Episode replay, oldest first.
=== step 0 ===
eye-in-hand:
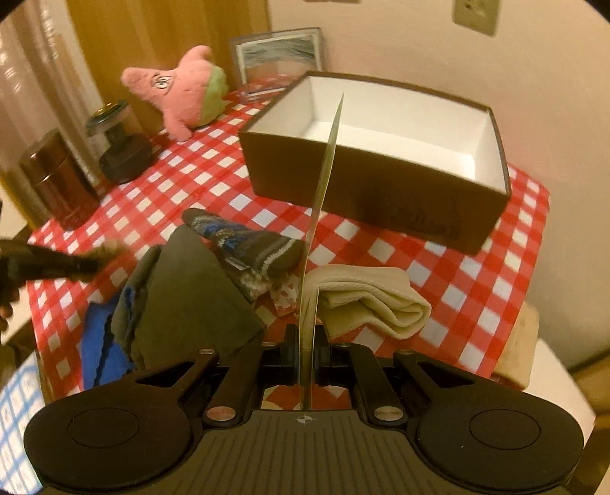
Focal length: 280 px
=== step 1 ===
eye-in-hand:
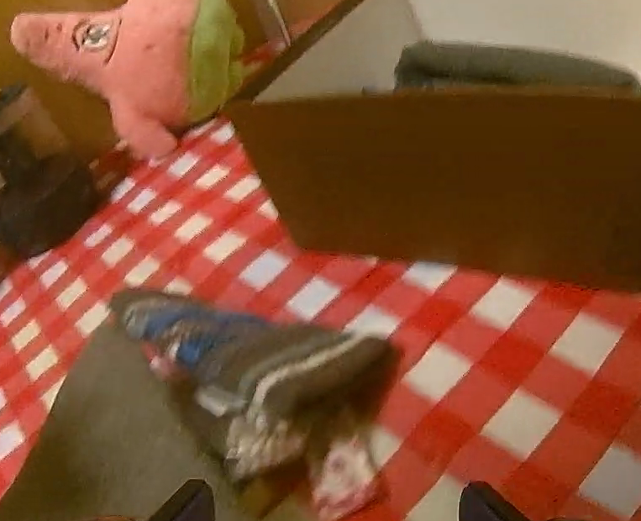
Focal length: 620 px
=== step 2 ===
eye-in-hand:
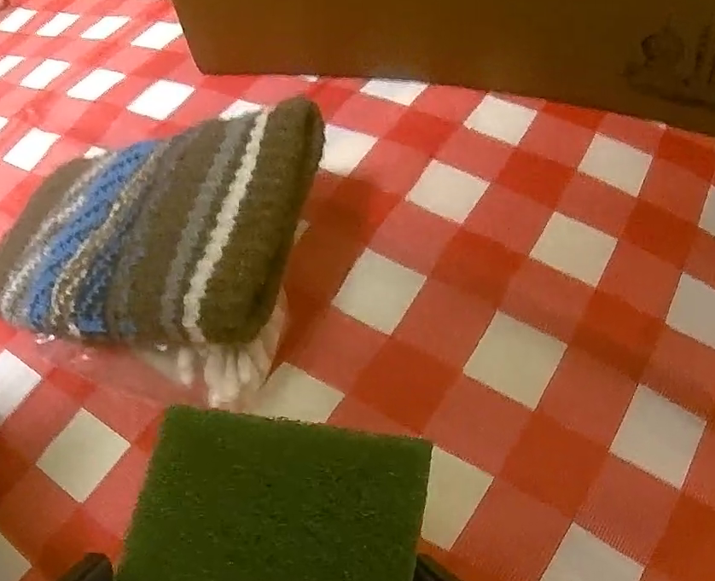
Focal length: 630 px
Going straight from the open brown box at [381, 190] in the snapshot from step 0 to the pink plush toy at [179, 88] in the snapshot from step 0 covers 0.470 meters.
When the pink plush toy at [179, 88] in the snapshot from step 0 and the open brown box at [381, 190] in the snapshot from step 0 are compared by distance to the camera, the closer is the open brown box.
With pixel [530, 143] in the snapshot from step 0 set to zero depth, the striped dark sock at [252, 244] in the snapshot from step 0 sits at -0.067 meters.
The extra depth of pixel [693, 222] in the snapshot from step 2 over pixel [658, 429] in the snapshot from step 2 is 0.048 meters.
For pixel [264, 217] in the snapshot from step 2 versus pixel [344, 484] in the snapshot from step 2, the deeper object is pixel [264, 217] in the snapshot from step 2.
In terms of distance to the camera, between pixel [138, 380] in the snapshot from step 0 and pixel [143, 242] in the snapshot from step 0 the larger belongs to pixel [143, 242] in the snapshot from step 0.
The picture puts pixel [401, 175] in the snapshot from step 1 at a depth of 0.325 meters.
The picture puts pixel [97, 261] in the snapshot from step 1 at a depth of 0.531 meters.
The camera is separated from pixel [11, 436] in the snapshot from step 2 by 0.206 meters.
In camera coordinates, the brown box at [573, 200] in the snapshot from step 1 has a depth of 0.277 meters.
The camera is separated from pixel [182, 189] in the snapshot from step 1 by 0.570 meters.
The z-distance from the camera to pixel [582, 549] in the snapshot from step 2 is 0.167 meters.
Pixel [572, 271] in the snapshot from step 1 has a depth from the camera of 0.309 meters.
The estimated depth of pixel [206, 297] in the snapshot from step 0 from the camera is 0.268 meters.
